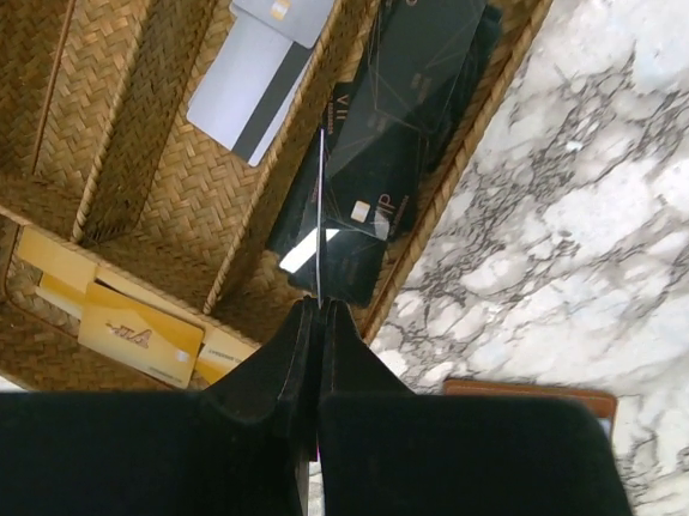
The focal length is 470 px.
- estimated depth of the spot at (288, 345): 10.2 cm
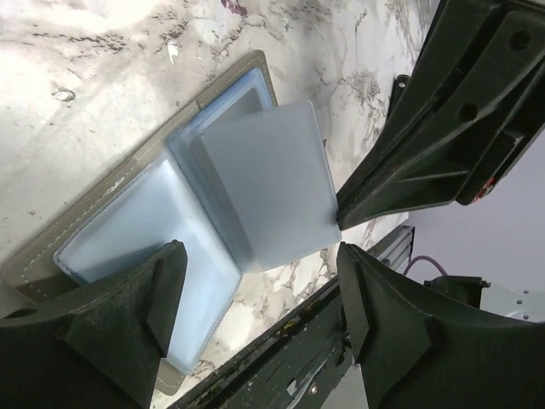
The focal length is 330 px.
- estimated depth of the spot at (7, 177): 10.0 cm
